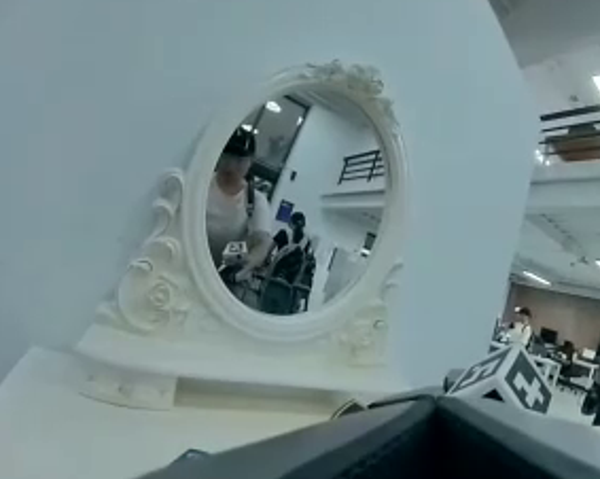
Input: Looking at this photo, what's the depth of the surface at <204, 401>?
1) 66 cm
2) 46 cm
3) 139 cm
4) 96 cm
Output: 1) 66 cm
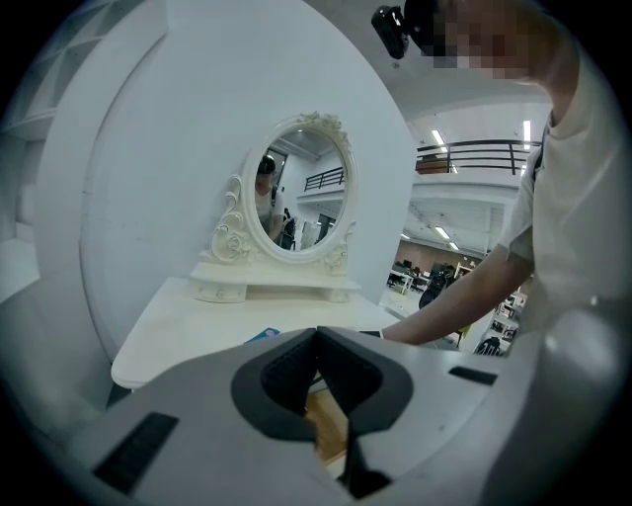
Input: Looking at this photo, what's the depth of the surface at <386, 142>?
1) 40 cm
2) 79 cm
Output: 2) 79 cm
